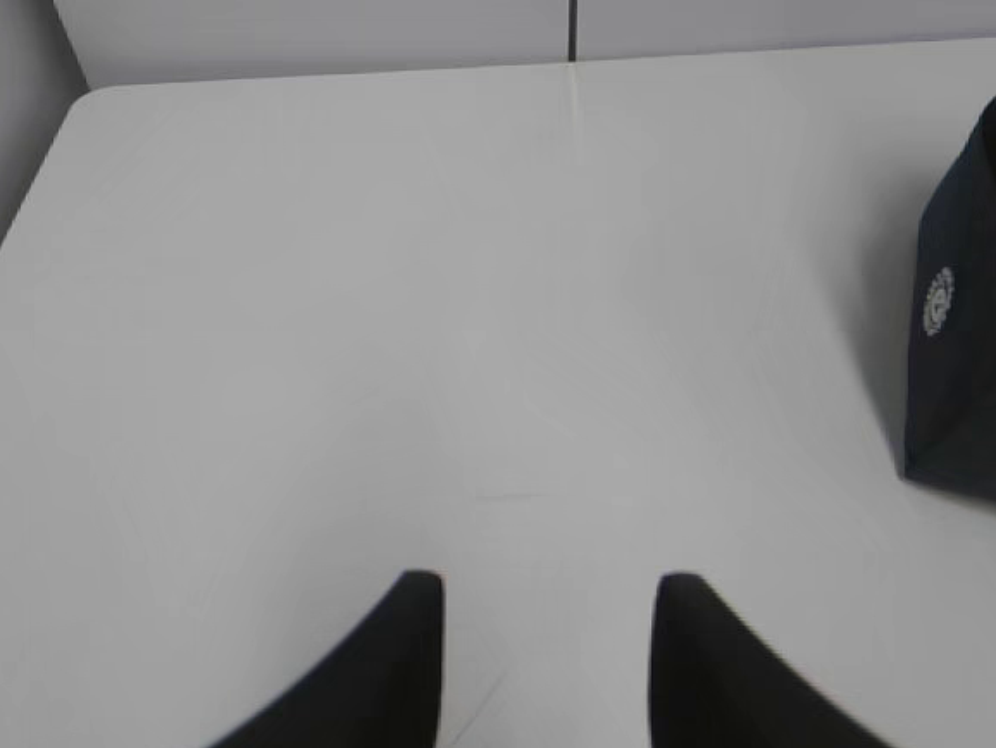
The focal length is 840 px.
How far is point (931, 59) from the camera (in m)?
0.70
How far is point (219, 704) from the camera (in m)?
0.34
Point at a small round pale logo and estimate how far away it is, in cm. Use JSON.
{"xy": [939, 302], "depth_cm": 41.8}
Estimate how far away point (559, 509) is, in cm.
40.7
